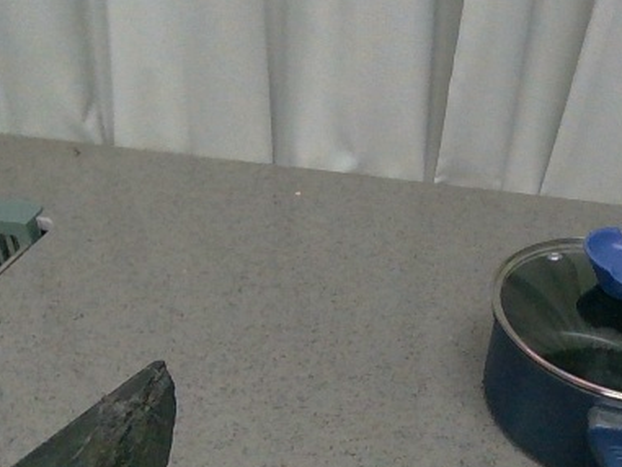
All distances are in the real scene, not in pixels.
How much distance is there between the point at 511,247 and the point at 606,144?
16.8 centimetres

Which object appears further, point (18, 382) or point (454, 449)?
point (18, 382)

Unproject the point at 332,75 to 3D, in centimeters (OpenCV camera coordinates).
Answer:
(2.5, -17.3, 72.9)

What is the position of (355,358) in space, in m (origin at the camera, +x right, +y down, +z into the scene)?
(0.034, 0.097, 0.501)

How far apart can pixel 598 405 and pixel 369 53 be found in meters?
0.459

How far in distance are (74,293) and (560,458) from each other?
41.6 centimetres

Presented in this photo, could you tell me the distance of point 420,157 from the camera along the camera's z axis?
0.745 meters

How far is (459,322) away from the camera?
539 millimetres

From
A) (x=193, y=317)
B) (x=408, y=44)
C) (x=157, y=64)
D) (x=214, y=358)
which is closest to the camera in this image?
(x=214, y=358)

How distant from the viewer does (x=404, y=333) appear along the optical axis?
52.6 cm

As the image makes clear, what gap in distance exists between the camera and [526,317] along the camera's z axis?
419 mm

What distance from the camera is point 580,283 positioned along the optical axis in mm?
438

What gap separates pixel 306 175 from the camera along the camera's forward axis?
774 mm

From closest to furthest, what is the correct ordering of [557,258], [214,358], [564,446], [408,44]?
[564,446] → [557,258] → [214,358] → [408,44]

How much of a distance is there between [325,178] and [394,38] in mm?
177

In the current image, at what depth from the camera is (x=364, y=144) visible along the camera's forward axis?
2.480 feet

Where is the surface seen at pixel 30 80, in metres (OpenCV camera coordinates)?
(-0.334, -0.182, 0.828)

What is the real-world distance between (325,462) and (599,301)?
211 millimetres

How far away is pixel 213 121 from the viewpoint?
2.592 feet

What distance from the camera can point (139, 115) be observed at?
0.812 metres

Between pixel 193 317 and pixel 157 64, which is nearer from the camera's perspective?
pixel 193 317

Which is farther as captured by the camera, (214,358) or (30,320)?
(30,320)

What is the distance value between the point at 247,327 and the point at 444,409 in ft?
0.571
